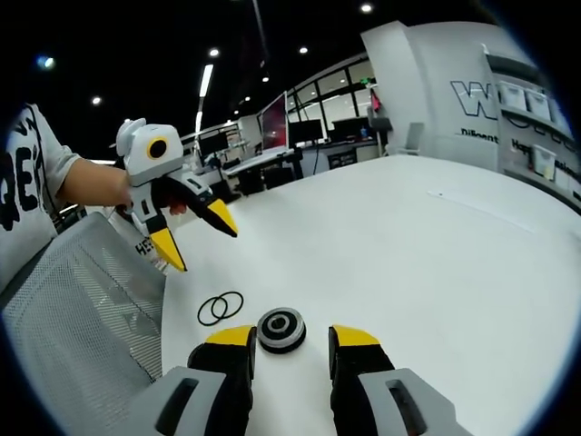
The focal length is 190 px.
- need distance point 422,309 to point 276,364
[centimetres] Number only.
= 14.4
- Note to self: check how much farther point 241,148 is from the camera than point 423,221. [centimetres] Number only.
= 371.8
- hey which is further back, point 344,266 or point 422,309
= point 344,266
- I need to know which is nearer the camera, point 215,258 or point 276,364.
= point 276,364
